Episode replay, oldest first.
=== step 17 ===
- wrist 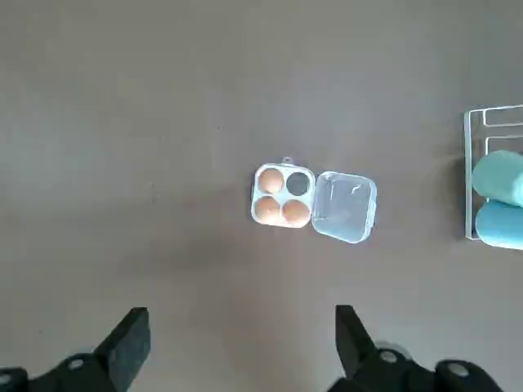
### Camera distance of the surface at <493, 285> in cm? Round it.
around 58 centimeters

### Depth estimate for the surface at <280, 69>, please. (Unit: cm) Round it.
around 53 centimeters

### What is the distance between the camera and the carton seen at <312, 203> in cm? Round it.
around 53 centimeters

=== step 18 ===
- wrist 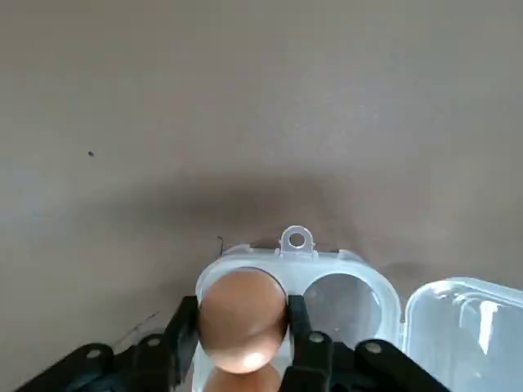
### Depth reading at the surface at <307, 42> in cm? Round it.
around 17 centimeters

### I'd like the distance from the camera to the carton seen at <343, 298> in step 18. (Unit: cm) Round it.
around 16 centimeters

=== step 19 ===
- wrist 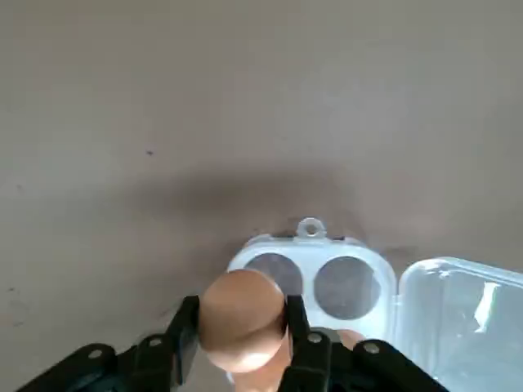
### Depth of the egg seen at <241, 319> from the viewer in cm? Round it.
around 13 centimeters

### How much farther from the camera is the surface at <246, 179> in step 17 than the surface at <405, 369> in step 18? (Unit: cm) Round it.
47 centimeters

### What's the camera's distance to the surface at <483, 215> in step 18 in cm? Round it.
around 17 centimeters

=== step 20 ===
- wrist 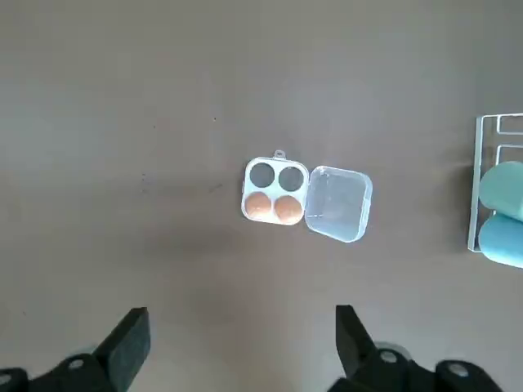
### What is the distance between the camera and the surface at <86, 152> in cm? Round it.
around 53 centimeters

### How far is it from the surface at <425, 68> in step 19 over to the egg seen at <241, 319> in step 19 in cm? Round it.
around 19 centimeters

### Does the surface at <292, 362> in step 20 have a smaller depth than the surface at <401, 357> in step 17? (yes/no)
no

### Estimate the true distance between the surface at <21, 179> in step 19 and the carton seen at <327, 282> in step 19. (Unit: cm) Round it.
around 23 centimeters

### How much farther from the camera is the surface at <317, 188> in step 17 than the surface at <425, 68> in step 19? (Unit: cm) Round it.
33 centimeters

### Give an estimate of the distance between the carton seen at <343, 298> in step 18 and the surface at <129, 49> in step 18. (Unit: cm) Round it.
around 18 centimeters

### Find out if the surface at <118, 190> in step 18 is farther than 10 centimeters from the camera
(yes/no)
yes

